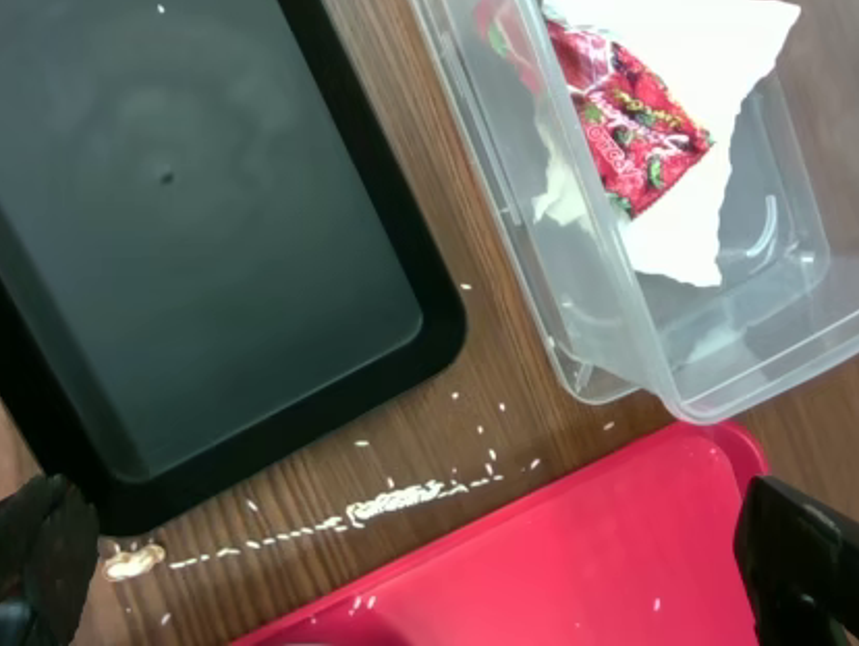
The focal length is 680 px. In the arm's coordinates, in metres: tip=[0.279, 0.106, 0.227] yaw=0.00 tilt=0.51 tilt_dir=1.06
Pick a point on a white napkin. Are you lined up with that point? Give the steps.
White napkin: pixel (660, 5)
Spot straight below the gripper: (281, 336)
Error right in the picture: about 0.181 m
Error up in the picture: about 0.165 m
Picture right, in the arm's axes = (cos(yaw), sin(yaw)) = (cos(0.00), sin(0.00)) = (1.000, 0.000)
Picture up, in the arm's axes = (-sin(yaw), cos(yaw)) = (0.000, 1.000)
Move = error right * picture right + error up * picture up = 0.181 * (1.000, 0.000) + 0.165 * (0.000, 1.000) = (0.181, 0.165) m
Goal = tip + move = (0.279, 0.106) + (0.181, 0.165) = (0.460, 0.271) m
Distance to move = sqrt(0.181^2 + 0.165^2) = 0.245 m
Lined up (within 0.02 m)? 0.245 >= 0.02, so no
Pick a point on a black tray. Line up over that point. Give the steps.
Black tray: pixel (121, 146)
Spot straight below the gripper: (281, 336)
Error right in the picture: about -0.073 m
Error up in the picture: about 0.088 m
Picture right, in the arm's axes = (cos(yaw), sin(yaw)) = (cos(0.00), sin(0.00)) = (1.000, 0.000)
Picture up, in the arm's axes = (-sin(yaw), cos(yaw)) = (0.000, 1.000)
Move = error right * picture right + error up * picture up = -0.073 * (1.000, 0.000) + 0.088 * (0.000, 1.000) = (-0.073, 0.088) m
Goal = tip + move = (0.279, 0.106) + (-0.073, 0.088) = (0.206, 0.194) m
Distance to move = sqrt((-0.073)^2 + 0.088^2) = 0.114 m
Lined up to begin with (within 0.02 m)? 0.114 >= 0.02, so no
